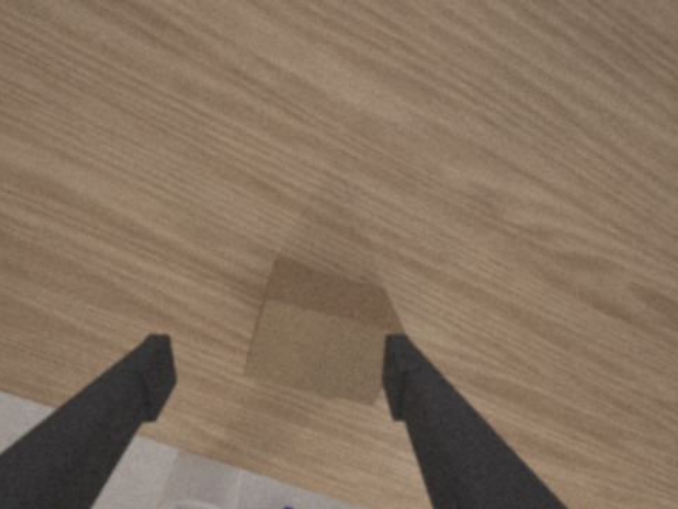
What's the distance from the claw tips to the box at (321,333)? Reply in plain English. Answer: Measured at the fingertips, my distance to the box at (321,333) is 5.0 inches.
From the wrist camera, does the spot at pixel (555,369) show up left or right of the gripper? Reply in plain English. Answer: To reach the spot at pixel (555,369), the hand has to go right.
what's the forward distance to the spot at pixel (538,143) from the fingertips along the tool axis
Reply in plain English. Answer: Counting only the direction the gripper points, the spot at pixel (538,143) is ahead of the jaw tips by 7.1 inches.
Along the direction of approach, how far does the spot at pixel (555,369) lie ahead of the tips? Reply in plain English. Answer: The gripper's remaining advance to be level with the spot at pixel (555,369) is 7.4 inches.
